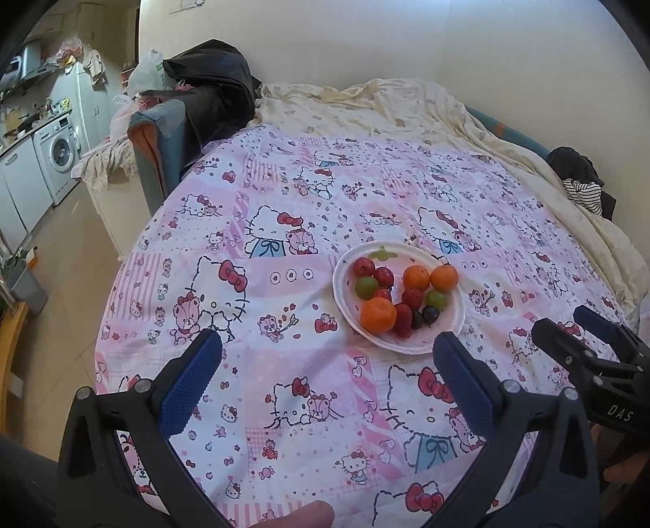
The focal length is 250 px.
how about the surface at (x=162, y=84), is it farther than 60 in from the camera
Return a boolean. False
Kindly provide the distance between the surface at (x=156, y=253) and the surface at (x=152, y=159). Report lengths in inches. Approximately 8.7 in.
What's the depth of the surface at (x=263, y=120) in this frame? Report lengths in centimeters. Approximately 78.9 cm.
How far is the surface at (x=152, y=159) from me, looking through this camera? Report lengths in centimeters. Approximately 36.8 cm.
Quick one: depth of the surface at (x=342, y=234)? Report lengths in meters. Approximately 0.411 m.
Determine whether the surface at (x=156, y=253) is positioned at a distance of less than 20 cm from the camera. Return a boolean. False
